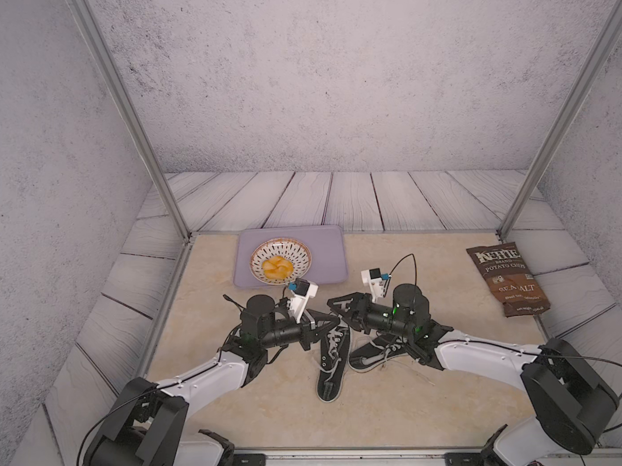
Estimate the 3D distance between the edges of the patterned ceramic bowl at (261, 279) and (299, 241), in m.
0.19
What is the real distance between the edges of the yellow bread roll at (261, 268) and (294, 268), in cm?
10.5
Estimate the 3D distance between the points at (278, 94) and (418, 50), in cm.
36.7
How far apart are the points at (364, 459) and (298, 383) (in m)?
0.23
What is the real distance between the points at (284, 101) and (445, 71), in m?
0.42
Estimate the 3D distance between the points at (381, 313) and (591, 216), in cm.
62.0
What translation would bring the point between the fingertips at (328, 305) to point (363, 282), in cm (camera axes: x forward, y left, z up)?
-0.3, -8.1, 5.6
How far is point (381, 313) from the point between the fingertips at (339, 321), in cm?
10.8
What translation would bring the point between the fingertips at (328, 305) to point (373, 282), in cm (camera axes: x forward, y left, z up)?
-0.8, -10.4, 5.6
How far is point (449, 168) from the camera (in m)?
1.07
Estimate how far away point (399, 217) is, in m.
1.22
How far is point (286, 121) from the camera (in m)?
0.95
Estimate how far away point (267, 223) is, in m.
1.25
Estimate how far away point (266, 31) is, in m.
0.79
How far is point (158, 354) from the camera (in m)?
0.95
